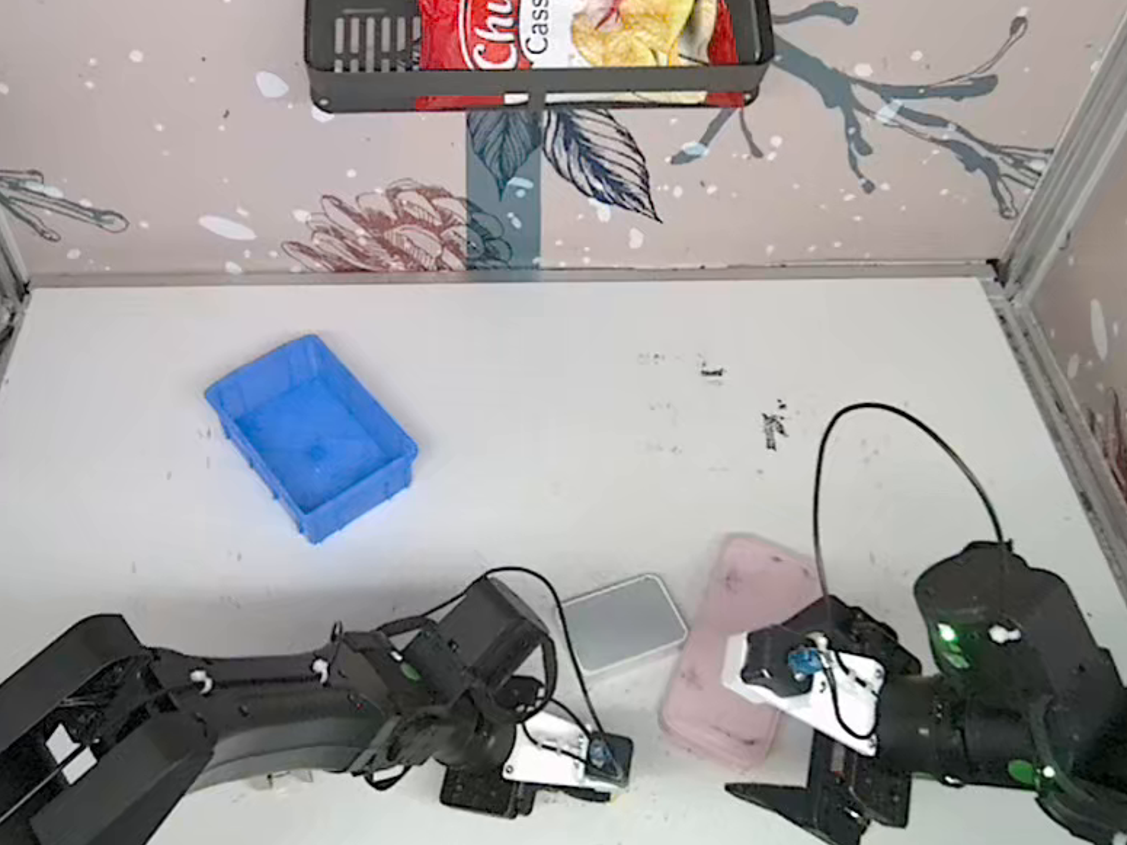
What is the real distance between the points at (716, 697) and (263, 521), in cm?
45.1
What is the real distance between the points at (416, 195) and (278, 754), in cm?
76.3
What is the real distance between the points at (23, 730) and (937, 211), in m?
1.113
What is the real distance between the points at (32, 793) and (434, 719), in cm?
28.3
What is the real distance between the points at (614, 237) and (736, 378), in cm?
22.8
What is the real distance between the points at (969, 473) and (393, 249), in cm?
84.5
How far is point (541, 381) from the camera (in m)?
1.124
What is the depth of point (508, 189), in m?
1.201
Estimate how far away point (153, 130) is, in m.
1.133
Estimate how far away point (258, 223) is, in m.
1.214
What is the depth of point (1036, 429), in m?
1.096
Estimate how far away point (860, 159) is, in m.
1.170
